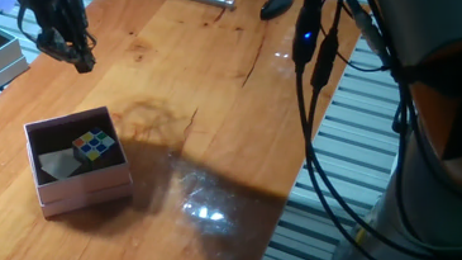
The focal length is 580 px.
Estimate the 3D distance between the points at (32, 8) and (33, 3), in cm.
0.9
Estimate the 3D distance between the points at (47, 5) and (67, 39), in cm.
6.0
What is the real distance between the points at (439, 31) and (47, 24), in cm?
46.3
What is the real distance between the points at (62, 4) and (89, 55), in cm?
8.6
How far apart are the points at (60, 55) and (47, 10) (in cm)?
6.8
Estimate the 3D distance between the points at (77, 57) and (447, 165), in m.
0.494
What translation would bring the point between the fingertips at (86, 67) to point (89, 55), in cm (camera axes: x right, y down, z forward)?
0.5, -1.6, -1.2
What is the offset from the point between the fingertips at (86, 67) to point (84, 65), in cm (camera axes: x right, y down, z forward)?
-0.1, 0.1, -2.1
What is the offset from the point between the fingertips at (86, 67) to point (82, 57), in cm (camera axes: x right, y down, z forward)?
-0.2, -0.8, -2.9
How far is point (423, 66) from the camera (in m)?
0.483
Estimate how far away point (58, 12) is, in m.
0.750
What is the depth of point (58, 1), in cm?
75.7
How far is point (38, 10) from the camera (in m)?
0.729
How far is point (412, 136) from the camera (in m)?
0.537
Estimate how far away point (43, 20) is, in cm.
74.0
